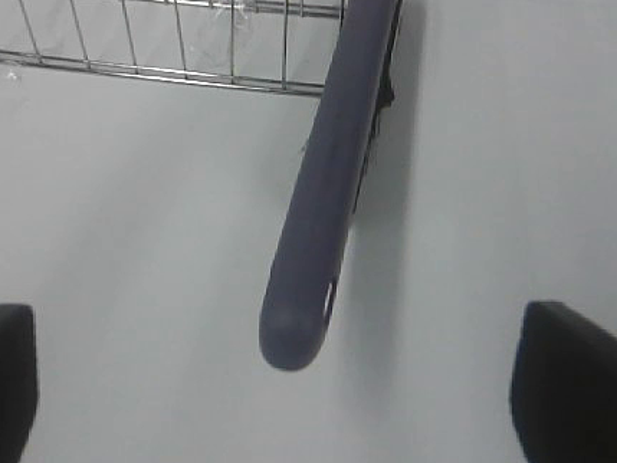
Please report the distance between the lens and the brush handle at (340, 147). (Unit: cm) 33.0 cm
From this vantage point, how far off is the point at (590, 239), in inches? 18.0 in
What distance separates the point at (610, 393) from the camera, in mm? 96 mm
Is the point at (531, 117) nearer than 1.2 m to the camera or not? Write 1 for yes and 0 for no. 1
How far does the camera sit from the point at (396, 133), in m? 0.493 m
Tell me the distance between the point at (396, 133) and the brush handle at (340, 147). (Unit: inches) 6.8 in
